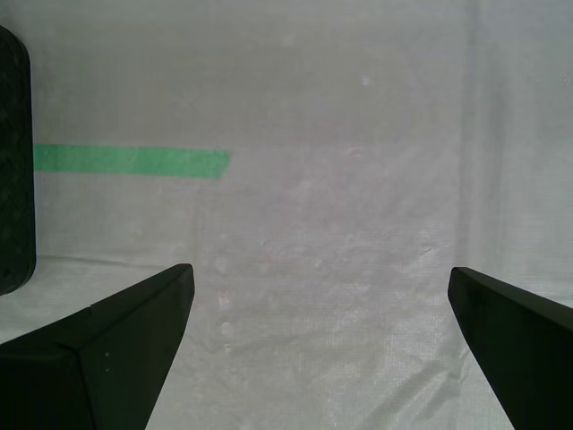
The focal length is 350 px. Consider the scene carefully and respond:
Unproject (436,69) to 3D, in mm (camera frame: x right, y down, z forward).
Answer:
(100, -103, 240)

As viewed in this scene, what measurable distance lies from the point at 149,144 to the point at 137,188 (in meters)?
0.031

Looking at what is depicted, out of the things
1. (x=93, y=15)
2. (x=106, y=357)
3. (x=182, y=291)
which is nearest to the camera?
(x=106, y=357)

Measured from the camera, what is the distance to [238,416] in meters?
0.240

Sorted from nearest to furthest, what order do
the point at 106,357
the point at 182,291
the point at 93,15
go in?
the point at 106,357 < the point at 182,291 < the point at 93,15

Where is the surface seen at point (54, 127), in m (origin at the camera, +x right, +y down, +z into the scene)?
(-0.164, -0.061, 0.235)

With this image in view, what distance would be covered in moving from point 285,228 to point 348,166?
0.062m

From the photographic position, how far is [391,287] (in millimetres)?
241

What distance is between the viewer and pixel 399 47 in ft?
0.782

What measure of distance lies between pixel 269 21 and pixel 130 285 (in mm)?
206

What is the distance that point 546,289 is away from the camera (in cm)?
24.3

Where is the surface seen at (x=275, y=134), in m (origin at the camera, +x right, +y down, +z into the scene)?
(-0.012, -0.056, 0.237)

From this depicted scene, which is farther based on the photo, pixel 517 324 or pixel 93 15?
pixel 93 15

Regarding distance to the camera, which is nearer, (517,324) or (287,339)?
(517,324)

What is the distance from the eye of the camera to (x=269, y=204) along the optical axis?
238 mm

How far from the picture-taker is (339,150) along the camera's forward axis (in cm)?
23.9

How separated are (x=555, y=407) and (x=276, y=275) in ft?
0.597

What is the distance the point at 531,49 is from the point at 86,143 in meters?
0.318

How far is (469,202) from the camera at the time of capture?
9.50 inches

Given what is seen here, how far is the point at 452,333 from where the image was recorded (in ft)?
0.794

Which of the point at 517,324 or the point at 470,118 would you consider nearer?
the point at 517,324

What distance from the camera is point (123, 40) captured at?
234 millimetres

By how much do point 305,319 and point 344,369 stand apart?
0.147ft
